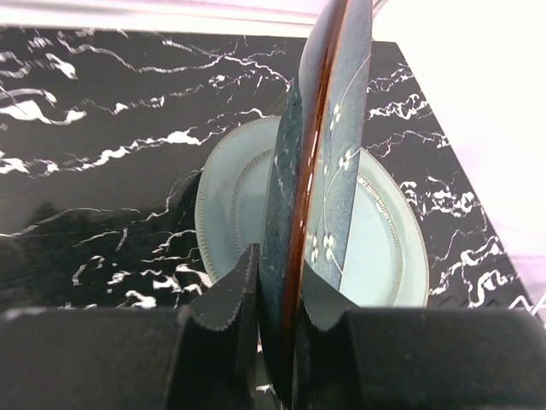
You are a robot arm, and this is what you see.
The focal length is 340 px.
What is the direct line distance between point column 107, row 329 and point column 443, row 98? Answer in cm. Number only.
56
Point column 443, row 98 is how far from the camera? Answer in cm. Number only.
50
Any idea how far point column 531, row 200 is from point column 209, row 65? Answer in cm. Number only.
44
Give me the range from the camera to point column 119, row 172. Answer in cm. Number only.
25
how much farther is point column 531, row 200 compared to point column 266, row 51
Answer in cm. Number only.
7
